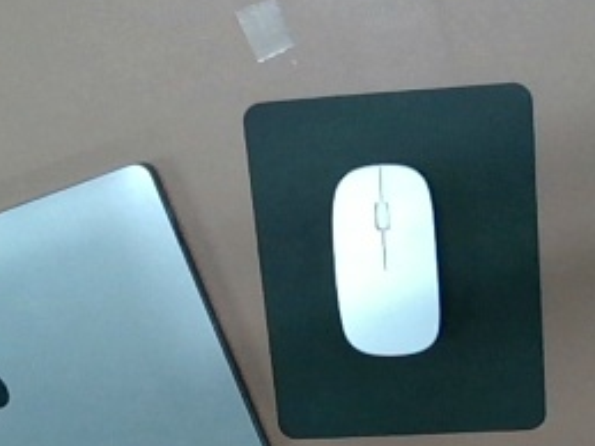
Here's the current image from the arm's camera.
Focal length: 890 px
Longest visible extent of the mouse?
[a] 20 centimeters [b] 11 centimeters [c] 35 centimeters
[b] 11 centimeters
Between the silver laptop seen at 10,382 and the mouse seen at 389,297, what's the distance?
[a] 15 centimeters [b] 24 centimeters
[b] 24 centimeters
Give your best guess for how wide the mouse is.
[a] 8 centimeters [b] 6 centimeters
[b] 6 centimeters
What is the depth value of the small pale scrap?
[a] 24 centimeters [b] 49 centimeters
[b] 49 centimeters
